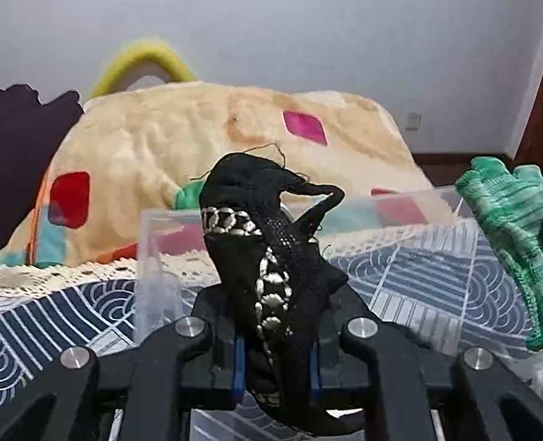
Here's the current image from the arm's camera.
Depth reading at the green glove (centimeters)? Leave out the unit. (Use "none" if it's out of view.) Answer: 15.2
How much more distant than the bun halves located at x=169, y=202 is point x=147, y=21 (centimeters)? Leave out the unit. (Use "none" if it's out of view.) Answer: none
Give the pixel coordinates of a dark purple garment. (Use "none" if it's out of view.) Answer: x=2, y=163
